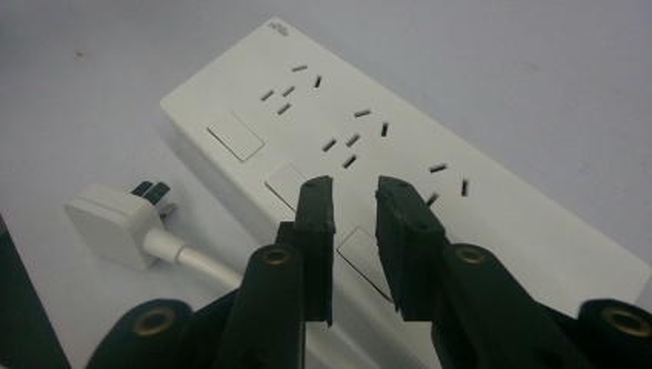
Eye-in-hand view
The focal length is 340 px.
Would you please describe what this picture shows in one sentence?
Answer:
A dark two-jawed gripper is held over a white power strip lying on a pale surface, with a white plug and its cable beside it.
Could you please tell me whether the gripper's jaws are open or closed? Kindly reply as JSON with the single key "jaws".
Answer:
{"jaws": "open"}
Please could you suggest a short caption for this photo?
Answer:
Gripper above a white power strip
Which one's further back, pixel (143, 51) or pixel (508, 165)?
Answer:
pixel (143, 51)
